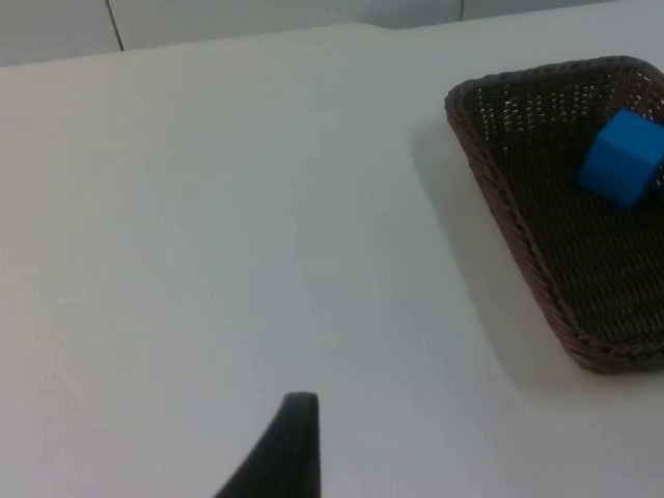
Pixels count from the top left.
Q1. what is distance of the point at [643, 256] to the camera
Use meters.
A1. 0.49m, roughly.

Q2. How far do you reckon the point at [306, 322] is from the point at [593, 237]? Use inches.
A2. Close to 9in.

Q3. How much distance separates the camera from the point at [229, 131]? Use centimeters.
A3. The camera is 62cm from the point at [229, 131].

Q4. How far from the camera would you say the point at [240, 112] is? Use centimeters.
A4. The point at [240, 112] sits about 64cm away.

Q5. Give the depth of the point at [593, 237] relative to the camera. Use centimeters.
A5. The depth is 51cm.

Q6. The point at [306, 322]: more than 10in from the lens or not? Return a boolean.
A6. true

